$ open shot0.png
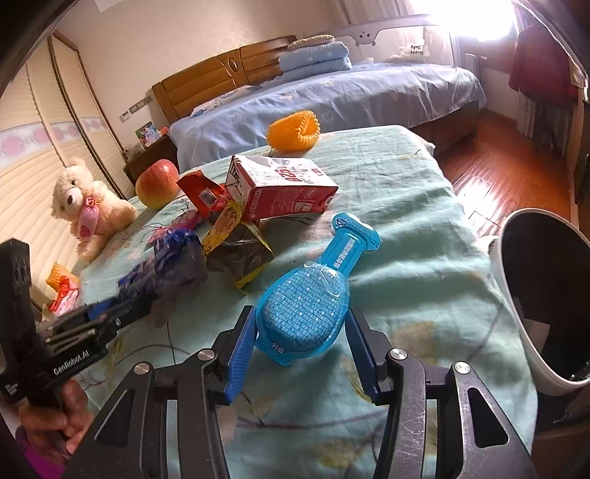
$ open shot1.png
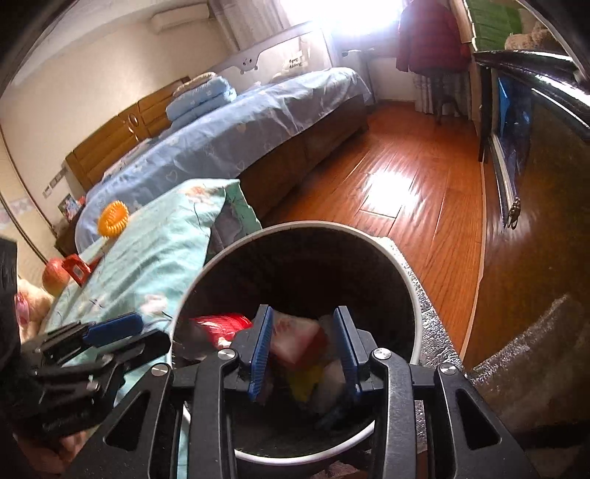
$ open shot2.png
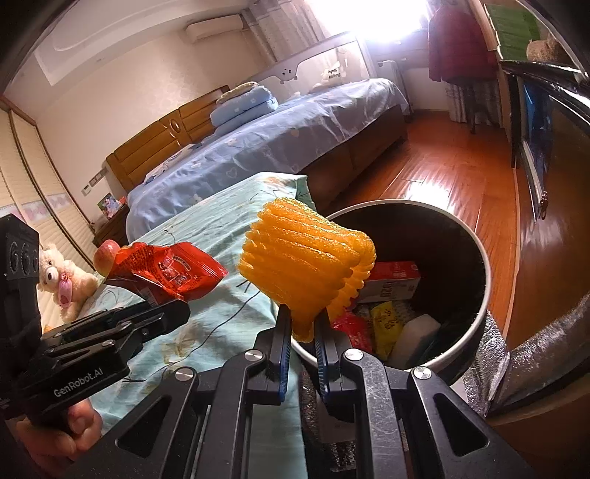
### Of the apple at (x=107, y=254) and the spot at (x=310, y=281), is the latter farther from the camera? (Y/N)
N

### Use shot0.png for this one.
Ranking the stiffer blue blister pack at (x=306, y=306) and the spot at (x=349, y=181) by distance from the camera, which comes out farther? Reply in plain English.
That would be the spot at (x=349, y=181).

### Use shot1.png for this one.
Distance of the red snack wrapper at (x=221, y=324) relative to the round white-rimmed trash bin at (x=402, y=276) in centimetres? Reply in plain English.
Around 13.5cm.

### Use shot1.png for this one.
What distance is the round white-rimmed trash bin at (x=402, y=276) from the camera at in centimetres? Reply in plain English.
About 14.8cm from the camera.

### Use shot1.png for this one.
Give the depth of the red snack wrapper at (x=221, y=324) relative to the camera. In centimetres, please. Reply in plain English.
It's roughly 15.5cm from the lens.

